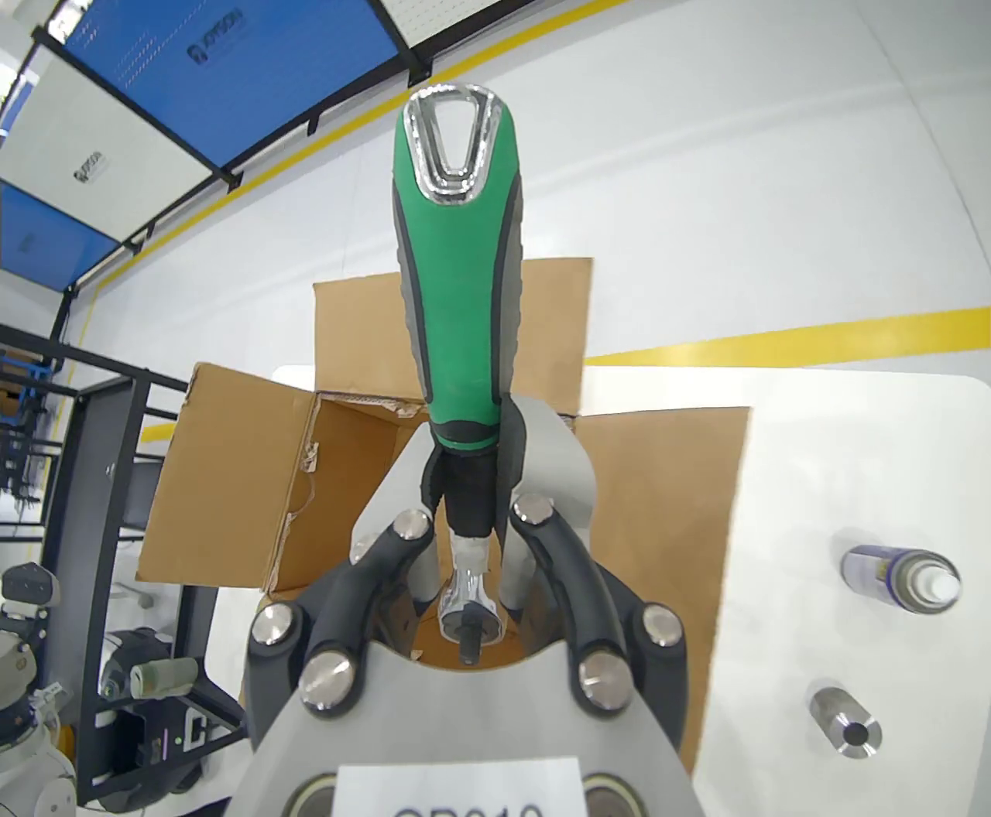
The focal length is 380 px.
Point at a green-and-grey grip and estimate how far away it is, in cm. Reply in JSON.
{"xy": [459, 220], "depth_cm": 7.4}
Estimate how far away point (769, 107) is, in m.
1.003
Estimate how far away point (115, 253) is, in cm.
295.2
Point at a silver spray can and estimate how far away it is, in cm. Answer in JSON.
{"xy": [876, 569], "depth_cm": 28.1}
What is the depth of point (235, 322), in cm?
194.0
